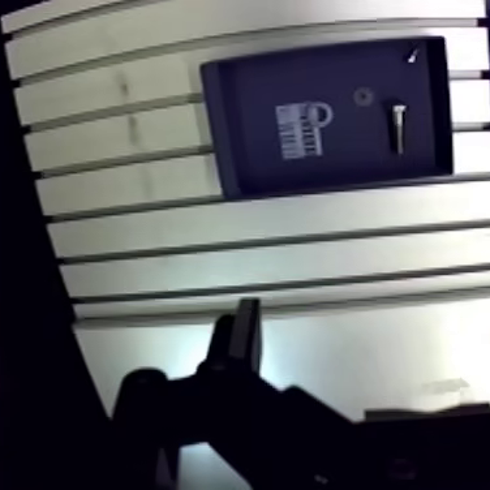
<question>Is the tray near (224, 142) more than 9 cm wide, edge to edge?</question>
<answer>yes</answer>
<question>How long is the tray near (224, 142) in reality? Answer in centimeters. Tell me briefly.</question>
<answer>21.1 cm or so.</answer>
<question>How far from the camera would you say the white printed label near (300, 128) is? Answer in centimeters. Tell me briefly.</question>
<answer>Looks like 44.1 cm.</answer>
